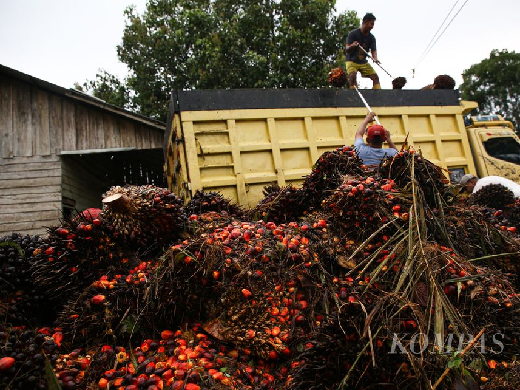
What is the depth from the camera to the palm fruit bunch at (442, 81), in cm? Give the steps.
Opposite edges: (432, 83), (455, 83)
Physical size parallel to the image plane ≈ 36.7 cm
Size in pixels = 455 - 432 = 23 px
Focal length ≈ 390 px
Distance = focal length * physical size / size in pixels = 390 * 36.7 / 23 = 622.3 cm
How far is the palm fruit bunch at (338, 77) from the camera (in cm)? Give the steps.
Opposite edges: (337, 67), (337, 88)
Physical size parallel to the image plane ≈ 30.2 cm
Size in pixels = 88 - 67 = 21 px
Distance = focal length * physical size / size in pixels = 390 * 30.2 / 21 = 560.9 cm
